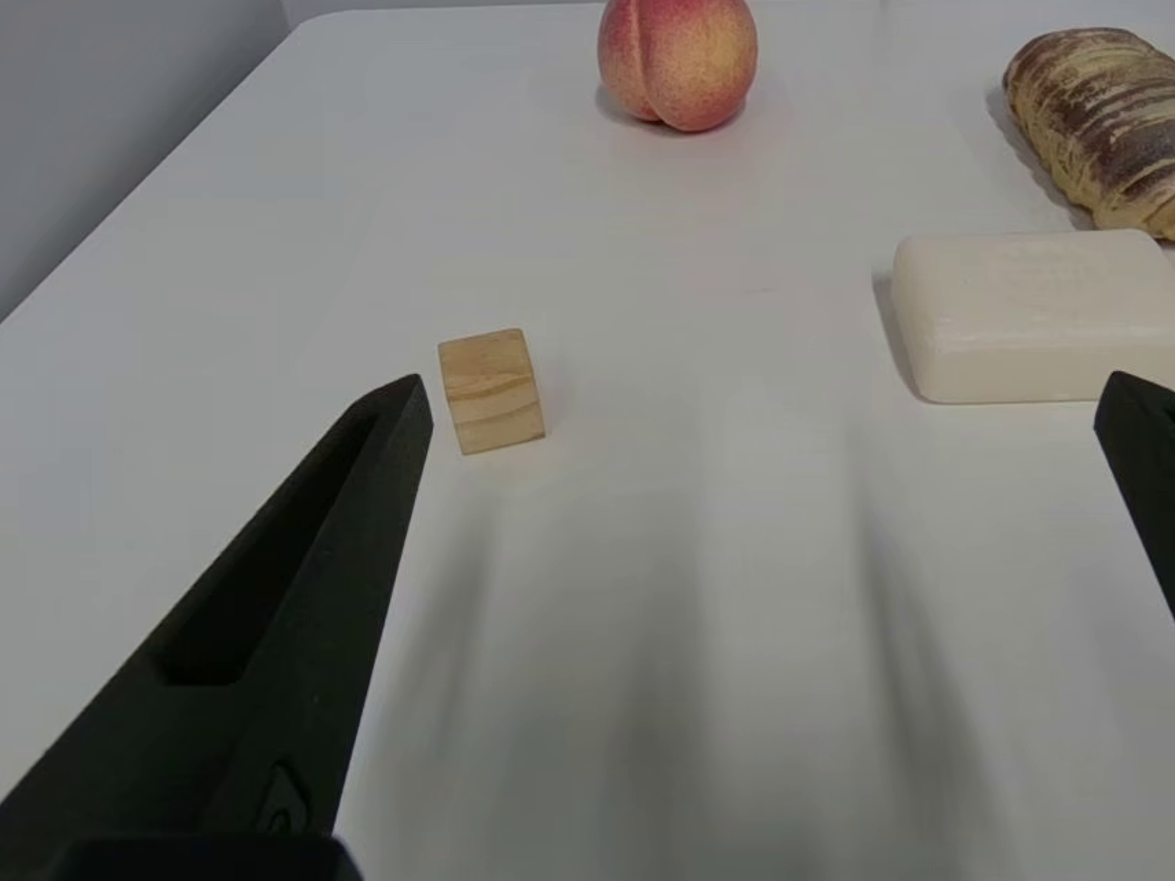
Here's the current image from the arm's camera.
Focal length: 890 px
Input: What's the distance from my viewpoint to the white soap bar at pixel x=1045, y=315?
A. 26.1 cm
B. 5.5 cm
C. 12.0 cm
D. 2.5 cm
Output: A
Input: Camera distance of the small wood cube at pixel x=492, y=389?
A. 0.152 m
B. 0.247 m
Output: B
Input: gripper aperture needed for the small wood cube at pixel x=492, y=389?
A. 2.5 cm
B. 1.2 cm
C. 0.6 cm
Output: A
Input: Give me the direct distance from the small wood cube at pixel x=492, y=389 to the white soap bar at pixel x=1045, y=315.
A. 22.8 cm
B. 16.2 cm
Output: B
